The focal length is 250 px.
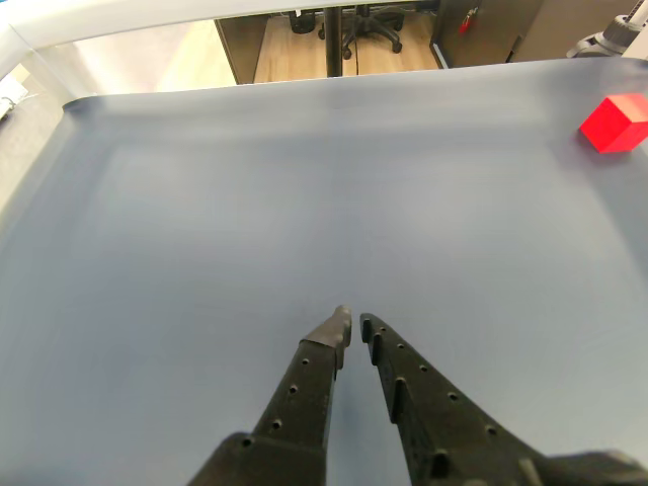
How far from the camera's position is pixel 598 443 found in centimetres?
13.4

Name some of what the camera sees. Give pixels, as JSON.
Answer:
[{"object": "red cube", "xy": [615, 123]}]
